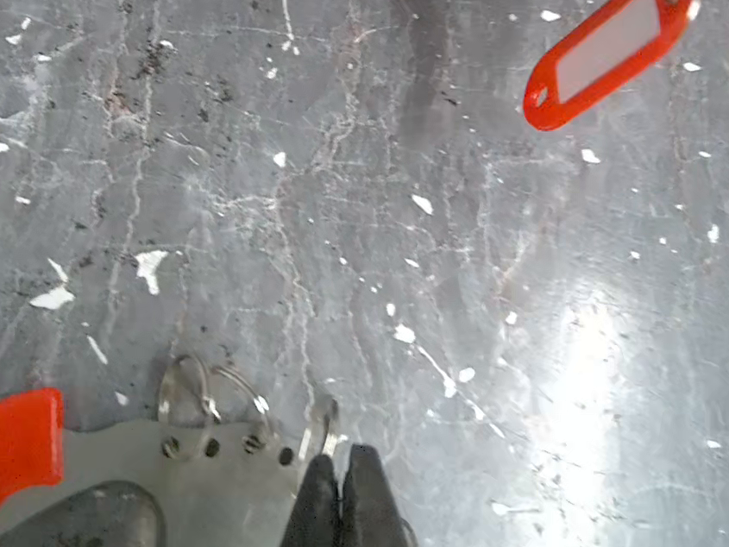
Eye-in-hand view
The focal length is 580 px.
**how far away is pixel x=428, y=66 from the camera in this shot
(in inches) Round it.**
Roughly 7 in

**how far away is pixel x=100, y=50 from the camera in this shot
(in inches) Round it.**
Roughly 6 in

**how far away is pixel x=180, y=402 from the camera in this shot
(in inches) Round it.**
Roughly 6 in

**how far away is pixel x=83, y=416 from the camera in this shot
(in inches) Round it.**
Roughly 6 in

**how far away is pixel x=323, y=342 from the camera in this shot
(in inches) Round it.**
Roughly 6 in

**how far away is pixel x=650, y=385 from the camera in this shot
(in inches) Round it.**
Roughly 7 in

